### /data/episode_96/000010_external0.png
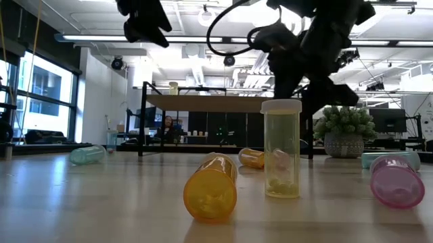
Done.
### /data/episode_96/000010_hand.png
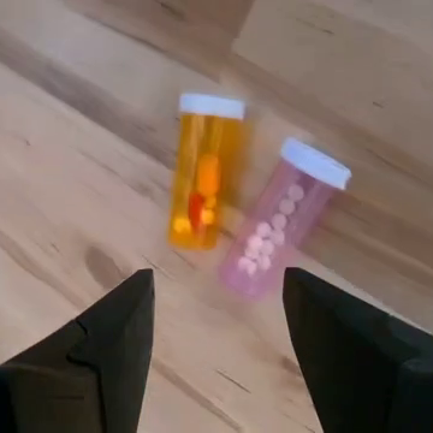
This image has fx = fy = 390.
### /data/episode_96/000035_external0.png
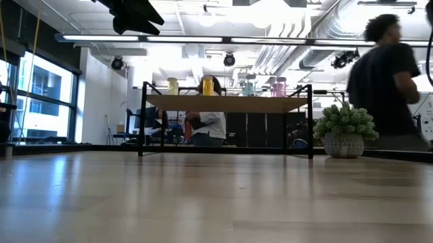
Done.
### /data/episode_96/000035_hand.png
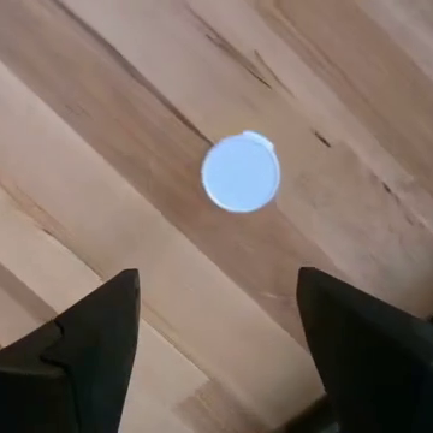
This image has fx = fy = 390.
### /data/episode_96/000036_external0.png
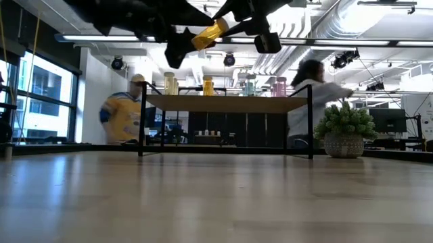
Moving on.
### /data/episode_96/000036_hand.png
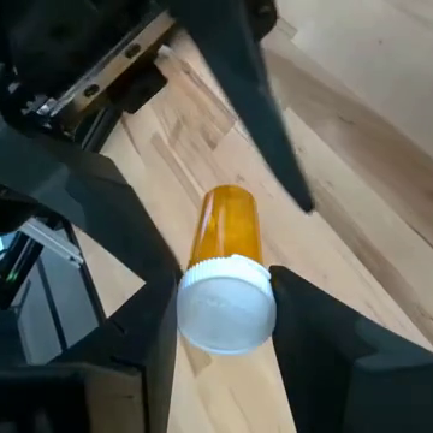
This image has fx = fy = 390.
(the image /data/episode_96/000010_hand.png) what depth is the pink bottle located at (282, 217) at Looks like 0.163 meters.
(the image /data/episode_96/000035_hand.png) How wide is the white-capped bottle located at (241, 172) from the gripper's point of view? About 0.026 meters.
